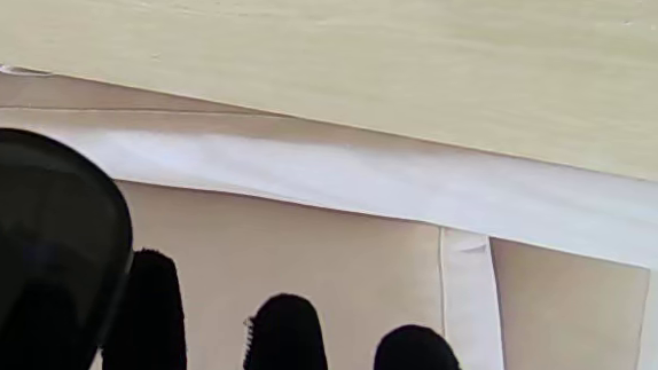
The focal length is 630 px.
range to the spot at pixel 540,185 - 20 inches.
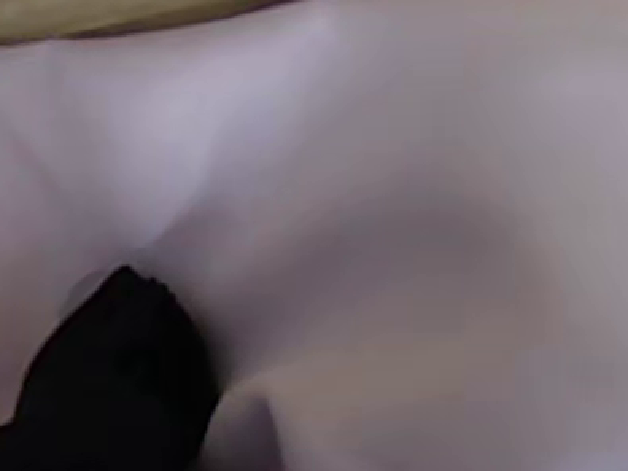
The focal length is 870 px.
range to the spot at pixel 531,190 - 4 inches.
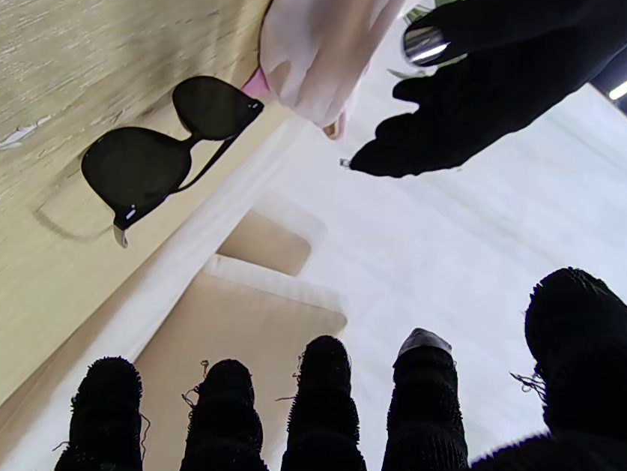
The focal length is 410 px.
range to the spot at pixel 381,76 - 35 inches.
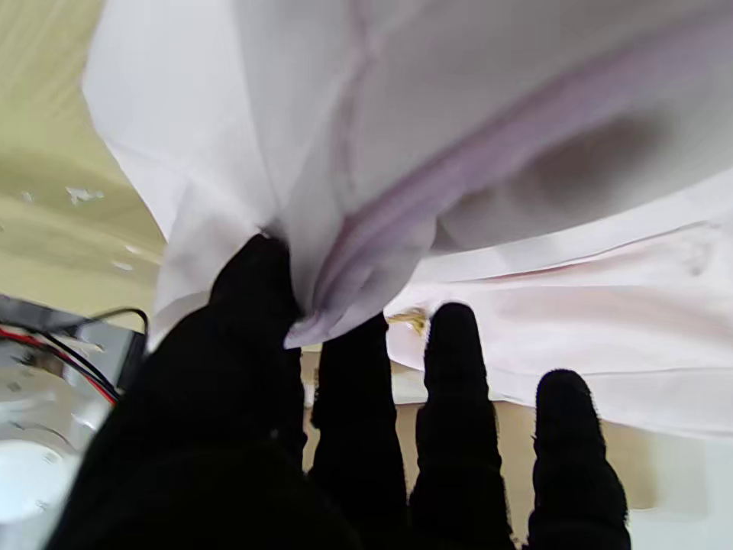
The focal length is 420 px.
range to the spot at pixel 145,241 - 17 inches.
